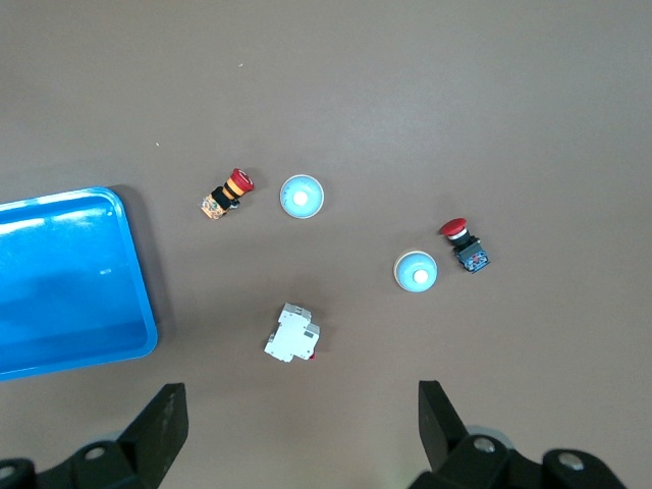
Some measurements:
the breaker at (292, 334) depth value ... 591 millimeters.
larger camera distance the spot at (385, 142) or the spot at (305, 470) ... The spot at (305, 470).
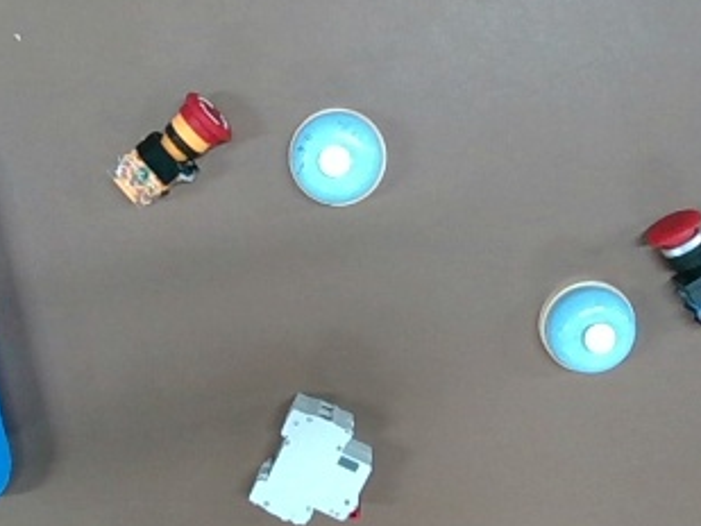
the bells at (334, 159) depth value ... 548 millimeters.
